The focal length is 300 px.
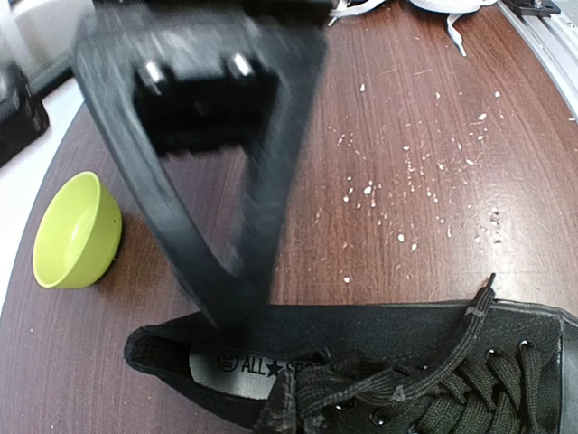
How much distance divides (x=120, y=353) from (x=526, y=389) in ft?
0.88

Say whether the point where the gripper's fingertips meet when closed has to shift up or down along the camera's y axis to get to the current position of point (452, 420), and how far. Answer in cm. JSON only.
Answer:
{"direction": "down", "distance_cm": 2.2}

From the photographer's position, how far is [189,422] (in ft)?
0.55

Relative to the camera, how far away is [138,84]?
65 millimetres

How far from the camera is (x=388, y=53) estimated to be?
25.2cm

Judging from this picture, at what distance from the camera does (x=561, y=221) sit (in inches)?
5.76

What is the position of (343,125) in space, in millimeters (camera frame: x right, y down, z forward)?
(37, -79, 229)

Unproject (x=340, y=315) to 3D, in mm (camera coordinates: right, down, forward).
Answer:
(20, 41, 137)

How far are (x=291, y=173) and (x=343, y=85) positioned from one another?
8.03 inches

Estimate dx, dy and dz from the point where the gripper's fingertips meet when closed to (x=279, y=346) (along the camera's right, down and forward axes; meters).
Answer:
(-0.009, 0.001, 0.037)

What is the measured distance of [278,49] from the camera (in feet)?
0.25

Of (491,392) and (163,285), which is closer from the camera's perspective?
(491,392)

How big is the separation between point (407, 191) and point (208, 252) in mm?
151

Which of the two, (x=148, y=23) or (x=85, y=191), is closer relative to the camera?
(x=148, y=23)

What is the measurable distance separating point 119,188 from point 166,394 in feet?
0.72

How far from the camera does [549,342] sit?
0.10 m

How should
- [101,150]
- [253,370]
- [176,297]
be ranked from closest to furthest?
[253,370] < [176,297] < [101,150]

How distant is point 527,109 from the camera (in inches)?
7.25

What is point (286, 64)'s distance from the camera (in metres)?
0.08

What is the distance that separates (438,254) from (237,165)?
0.17m

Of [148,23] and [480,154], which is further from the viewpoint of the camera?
[480,154]

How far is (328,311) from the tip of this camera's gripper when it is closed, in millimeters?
50

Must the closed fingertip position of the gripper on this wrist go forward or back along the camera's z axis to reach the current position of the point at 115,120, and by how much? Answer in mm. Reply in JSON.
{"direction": "back", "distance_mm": 30}

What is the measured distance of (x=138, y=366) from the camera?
116 mm

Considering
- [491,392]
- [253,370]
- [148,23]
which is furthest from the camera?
[253,370]

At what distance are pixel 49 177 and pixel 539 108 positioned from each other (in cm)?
64.4

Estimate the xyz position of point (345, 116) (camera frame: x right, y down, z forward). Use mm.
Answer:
(39, -89, 232)
